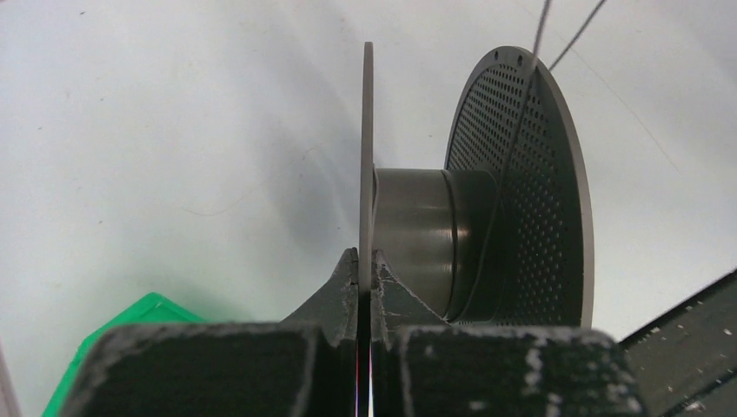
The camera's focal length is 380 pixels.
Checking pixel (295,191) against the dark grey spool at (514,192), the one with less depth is the dark grey spool at (514,192).
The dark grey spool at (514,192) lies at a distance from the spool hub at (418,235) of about 0.04 metres.
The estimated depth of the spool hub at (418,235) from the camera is 0.16 metres.
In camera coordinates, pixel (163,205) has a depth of 0.40 metres.
